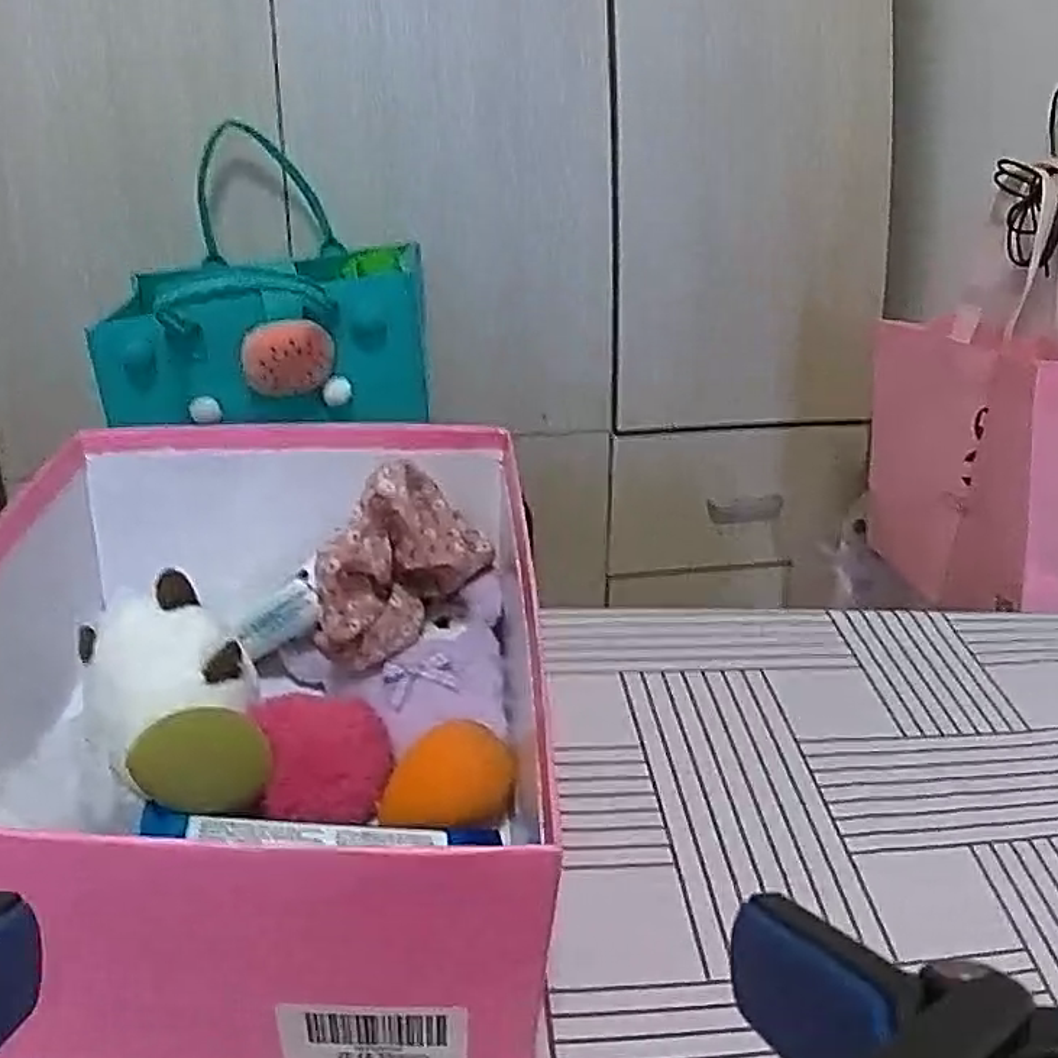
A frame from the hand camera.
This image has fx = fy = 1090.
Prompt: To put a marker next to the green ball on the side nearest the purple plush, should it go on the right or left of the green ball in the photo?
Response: right

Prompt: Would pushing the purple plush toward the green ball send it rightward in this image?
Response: no

